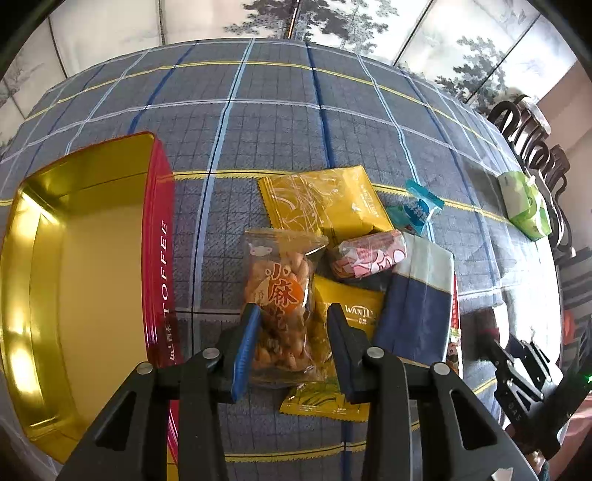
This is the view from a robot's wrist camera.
- the yellow packet at x=326, y=400 range from camera: 12.7 cm
- the small teal packet at x=420, y=207 range from camera: 16.9 cm
- the counter at x=281, y=122 vs the blue-and-white packet at x=418, y=300 closest: The blue-and-white packet
- the yellow packet at x=326, y=400 to the pink-wrapped sweet at x=366, y=257 straight line: 9.8 cm
